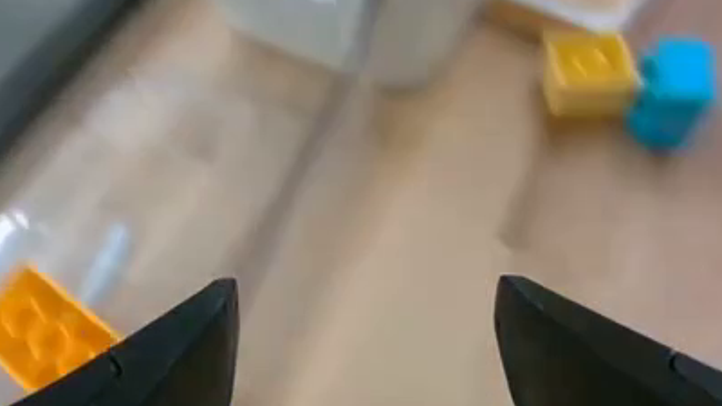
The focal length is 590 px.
Operator: I want to know how far the surface at column 520, row 139 is from the surface at column 78, row 212. Reply in plain English.
Robot: Close to 202 millimeters.
Operator: Is the surface at column 612, row 257 more distant from the camera than 100 millimeters? Return a boolean.
Robot: True
Operator: Give me the range from the camera to the surface at column 704, row 212. Reply in plain English.
Robot: 239 millimeters, roughly.
Operator: Which one is closer up, the surface at column 520, row 139 or the surface at column 641, row 354? Reply in plain English.
Robot: I'd say the surface at column 641, row 354.
Operator: Based on this photo, what's the distance between the surface at column 641, row 354 and the surface at column 378, row 132? Reply in plain English.
Robot: It's about 202 millimeters.
